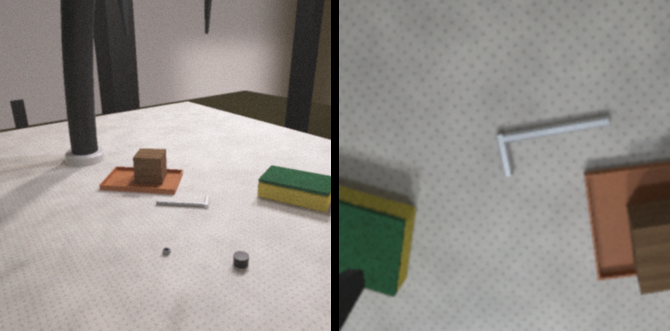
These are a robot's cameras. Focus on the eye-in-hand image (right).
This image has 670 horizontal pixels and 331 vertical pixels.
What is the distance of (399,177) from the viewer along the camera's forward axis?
0.410 metres

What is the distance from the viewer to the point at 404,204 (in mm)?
412

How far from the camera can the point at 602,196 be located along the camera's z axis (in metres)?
0.388

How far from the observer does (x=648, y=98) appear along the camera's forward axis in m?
0.365

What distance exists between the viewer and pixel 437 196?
41.0cm
